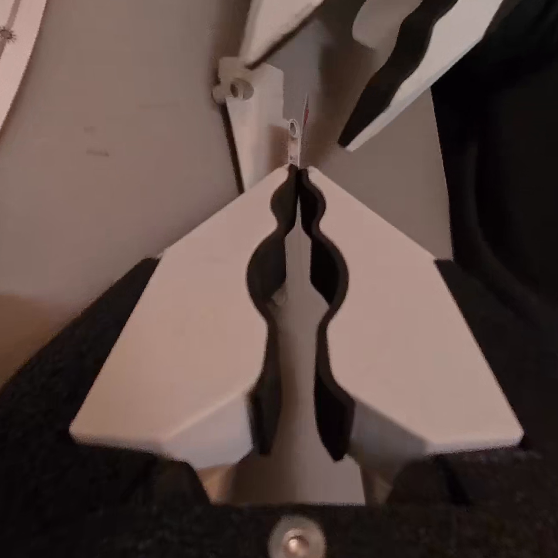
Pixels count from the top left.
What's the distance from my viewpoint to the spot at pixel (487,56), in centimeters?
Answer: 31 cm.
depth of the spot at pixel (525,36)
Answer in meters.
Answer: 0.30 m.
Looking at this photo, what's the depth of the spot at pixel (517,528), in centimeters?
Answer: 5 cm.
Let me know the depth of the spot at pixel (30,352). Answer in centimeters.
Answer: 11 cm.
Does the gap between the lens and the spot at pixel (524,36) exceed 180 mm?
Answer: Yes.
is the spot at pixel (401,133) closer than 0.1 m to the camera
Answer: No.
